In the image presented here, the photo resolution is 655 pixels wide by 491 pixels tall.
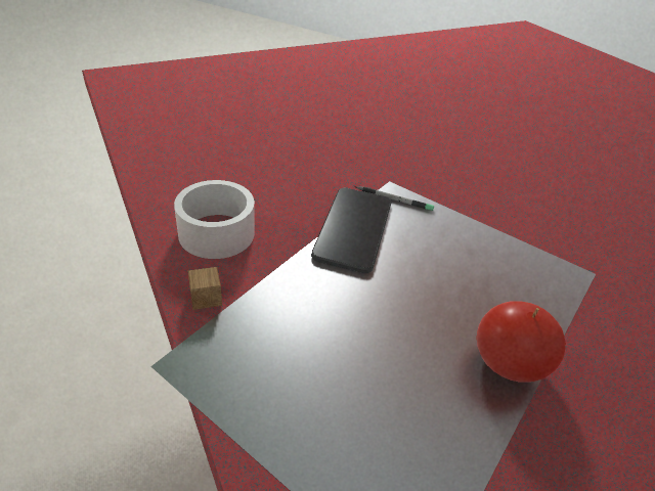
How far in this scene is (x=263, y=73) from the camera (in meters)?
0.988

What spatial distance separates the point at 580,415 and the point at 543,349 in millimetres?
79

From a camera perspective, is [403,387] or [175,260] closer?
[403,387]

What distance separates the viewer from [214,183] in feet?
1.944

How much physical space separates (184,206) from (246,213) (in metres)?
0.081

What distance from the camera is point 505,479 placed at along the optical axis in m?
0.403

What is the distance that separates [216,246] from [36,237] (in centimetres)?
134.7

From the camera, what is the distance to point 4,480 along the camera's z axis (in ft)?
3.291

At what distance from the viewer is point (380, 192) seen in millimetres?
684

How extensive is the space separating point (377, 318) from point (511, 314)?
13.1cm

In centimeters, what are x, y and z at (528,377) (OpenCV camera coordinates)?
(17.5, 11.6, 44.5)

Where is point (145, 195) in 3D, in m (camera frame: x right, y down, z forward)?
(-0.246, -0.067, 0.639)

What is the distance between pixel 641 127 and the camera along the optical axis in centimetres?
93.3

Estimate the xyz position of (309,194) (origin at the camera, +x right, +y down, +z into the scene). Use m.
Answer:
(-0.026, -0.071, 0.677)

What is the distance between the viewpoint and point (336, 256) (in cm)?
57.3

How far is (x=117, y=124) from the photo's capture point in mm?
779

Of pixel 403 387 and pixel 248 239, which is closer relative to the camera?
pixel 403 387

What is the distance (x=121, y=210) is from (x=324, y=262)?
139.9 cm

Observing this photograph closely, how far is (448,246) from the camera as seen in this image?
2.036ft

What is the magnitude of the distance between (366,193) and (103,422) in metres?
0.893
